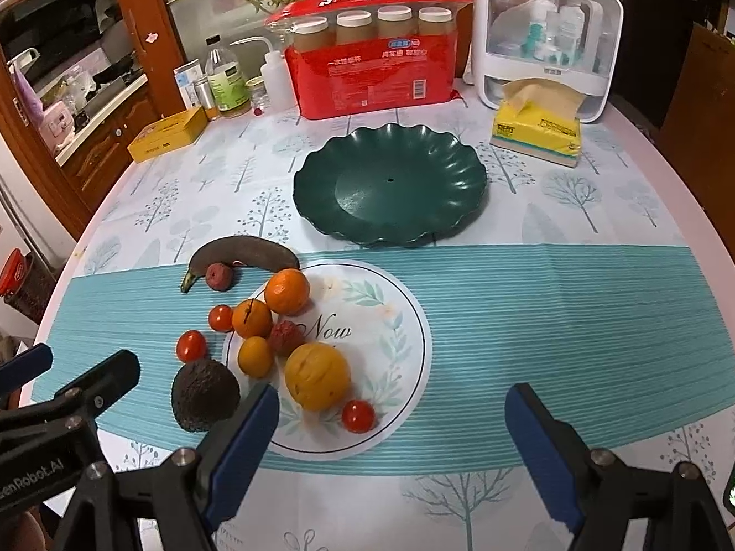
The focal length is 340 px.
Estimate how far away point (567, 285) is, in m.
0.320
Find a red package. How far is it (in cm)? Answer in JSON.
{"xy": [370, 75], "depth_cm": 47.4}
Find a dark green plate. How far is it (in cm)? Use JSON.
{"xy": [389, 185], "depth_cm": 41.1}
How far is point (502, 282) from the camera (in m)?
0.328
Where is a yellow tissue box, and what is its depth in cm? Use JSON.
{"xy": [180, 130], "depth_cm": 53.2}
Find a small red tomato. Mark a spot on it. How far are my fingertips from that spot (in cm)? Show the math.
Where the fingertips would meet: pixel (394, 387), depth ≈ 12.9 cm
Small red tomato: pixel (358, 415), depth ≈ 24.7 cm
Ahead = object depth − fingertip depth = 24.7 − 12.9 = 11.8 cm
Right of the fingertips ≈ -2.7 cm
Down from the fingertips ≈ 5.6 cm
Distance = √(ahead² + right² + down²) = √(11.8² + (-2.7)² + 5.6²) = 13.3 cm
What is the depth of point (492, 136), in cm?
44.9
